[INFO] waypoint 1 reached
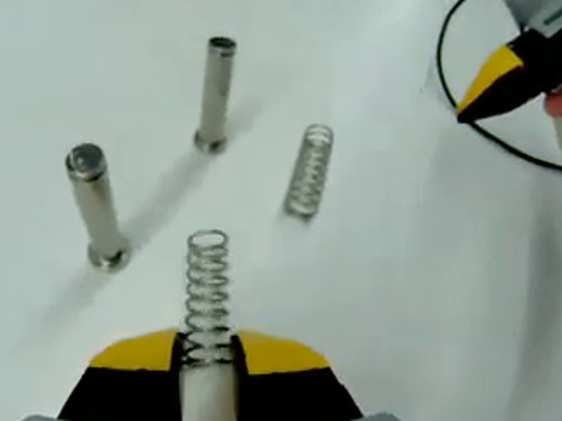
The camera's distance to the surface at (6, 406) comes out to 8.8 centimetres.
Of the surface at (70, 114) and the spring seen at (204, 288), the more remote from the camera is the surface at (70, 114).
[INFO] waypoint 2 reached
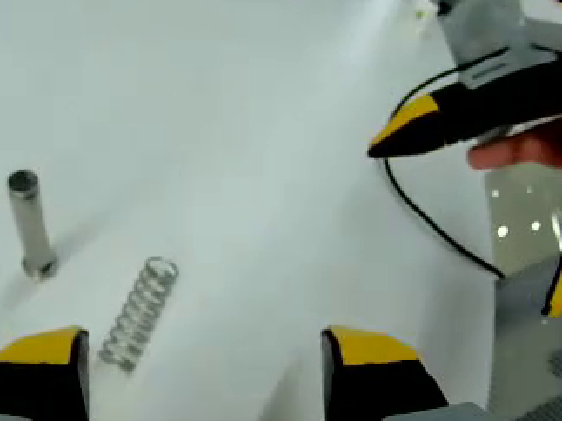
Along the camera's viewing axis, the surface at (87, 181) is 17.5 centimetres out.
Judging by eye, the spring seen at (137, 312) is 14.5 centimetres from the camera.
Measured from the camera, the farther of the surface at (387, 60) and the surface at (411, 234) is the surface at (387, 60).
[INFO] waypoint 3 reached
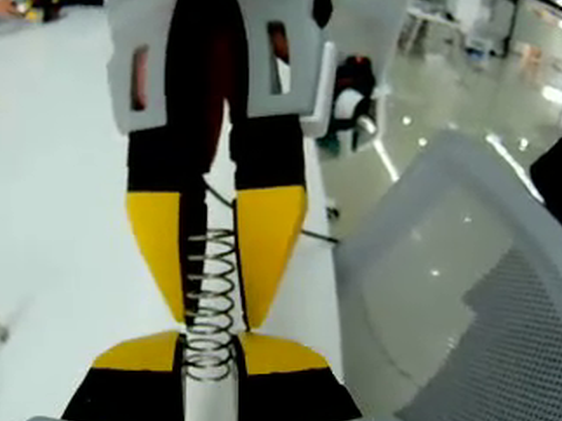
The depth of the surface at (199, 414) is 21.3 centimetres.
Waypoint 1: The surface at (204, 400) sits 11.3 centimetres from the camera.
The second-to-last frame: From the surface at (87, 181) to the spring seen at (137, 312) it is 7.8 centimetres.
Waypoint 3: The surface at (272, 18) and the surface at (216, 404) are 22.6 centimetres apart.
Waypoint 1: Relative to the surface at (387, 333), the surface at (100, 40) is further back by 6.1 centimetres.
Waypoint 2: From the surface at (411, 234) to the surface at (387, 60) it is 34.0 centimetres.
